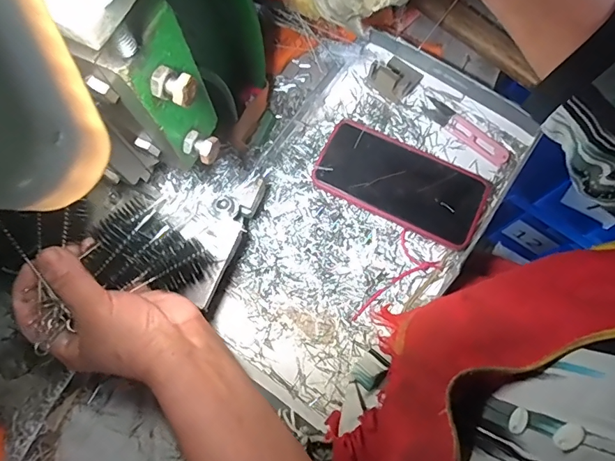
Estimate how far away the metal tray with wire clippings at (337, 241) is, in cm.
42.3
